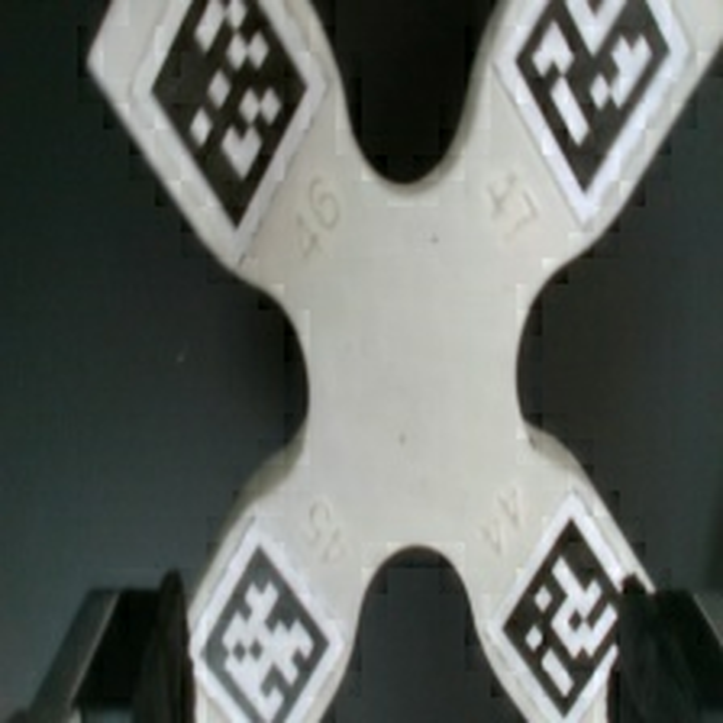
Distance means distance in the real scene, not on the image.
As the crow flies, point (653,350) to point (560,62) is 7.2 cm.
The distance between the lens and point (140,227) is 13.2 cm.
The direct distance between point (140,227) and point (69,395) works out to 3.4 cm.
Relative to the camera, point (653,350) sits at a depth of 14.0 cm.
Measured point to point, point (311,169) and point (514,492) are 5.4 cm apart.
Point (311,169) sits 9.2 cm from the camera.
